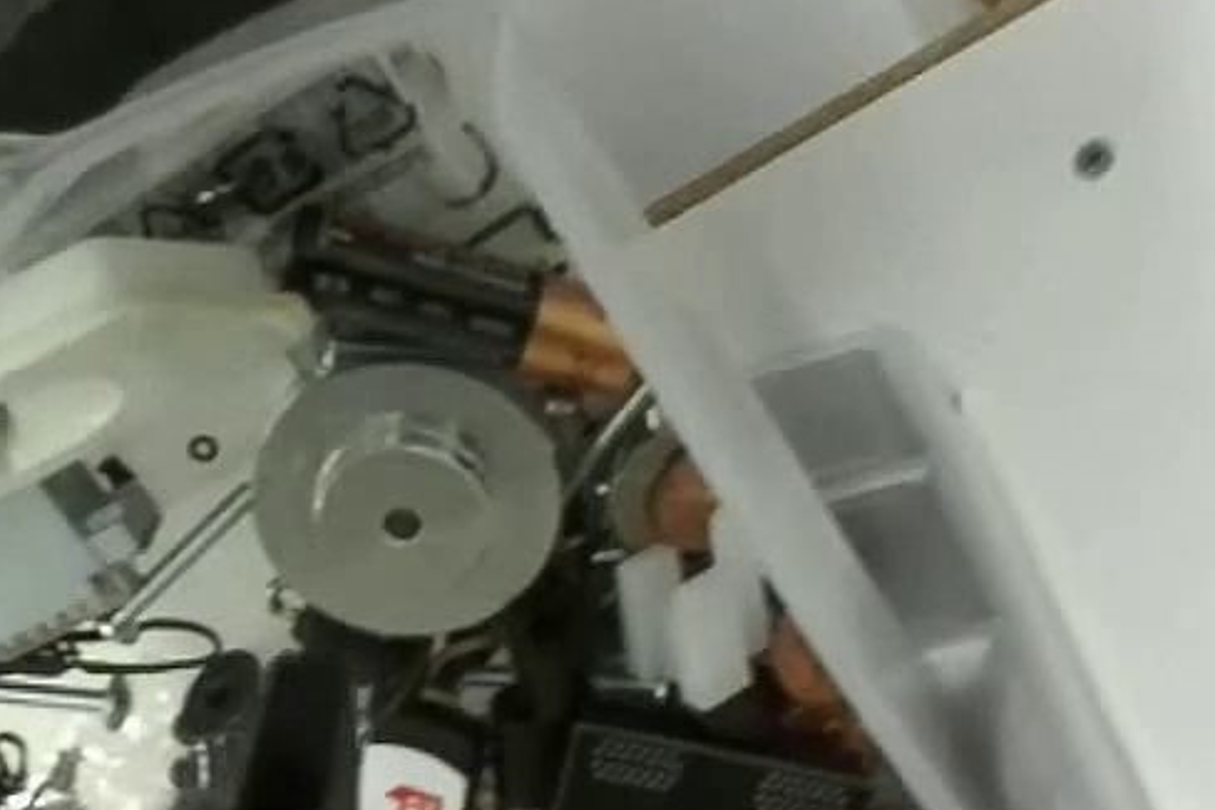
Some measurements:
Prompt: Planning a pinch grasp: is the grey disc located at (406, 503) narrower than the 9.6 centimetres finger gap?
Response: Yep.

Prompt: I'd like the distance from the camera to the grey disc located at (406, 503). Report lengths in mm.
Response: Approx. 251 millimetres.

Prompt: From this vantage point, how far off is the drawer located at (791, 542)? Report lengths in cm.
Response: Approx. 22.5 centimetres.

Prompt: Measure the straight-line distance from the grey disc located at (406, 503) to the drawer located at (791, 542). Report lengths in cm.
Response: Approx. 5.6 centimetres.

